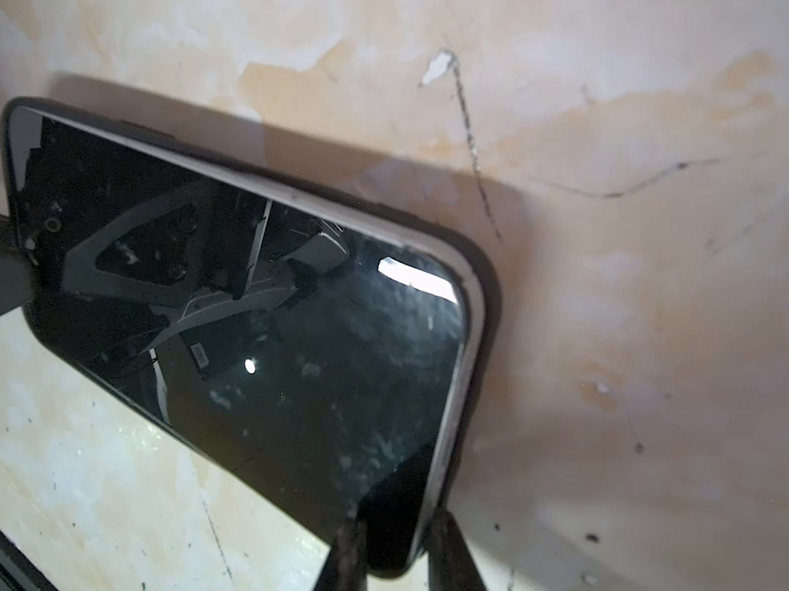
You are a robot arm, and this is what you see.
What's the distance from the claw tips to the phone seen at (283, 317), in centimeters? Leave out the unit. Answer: 4.9
